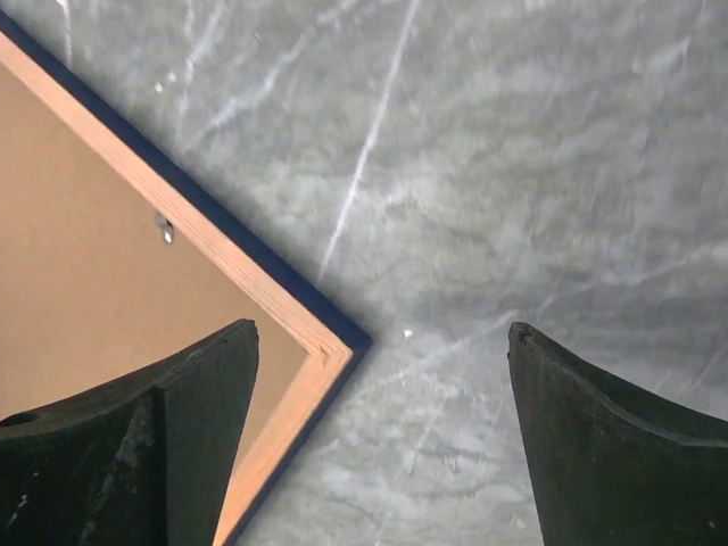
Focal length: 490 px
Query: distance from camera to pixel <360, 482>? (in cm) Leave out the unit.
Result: 23.0
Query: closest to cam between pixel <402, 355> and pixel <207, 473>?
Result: pixel <207, 473>
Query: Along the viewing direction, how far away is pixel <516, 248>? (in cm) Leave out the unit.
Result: 18.3
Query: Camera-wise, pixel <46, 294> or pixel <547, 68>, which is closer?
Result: pixel <547, 68>
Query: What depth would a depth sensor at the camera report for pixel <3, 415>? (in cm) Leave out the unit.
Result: 34.9
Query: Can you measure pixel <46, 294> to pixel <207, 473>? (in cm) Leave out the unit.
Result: 25.0
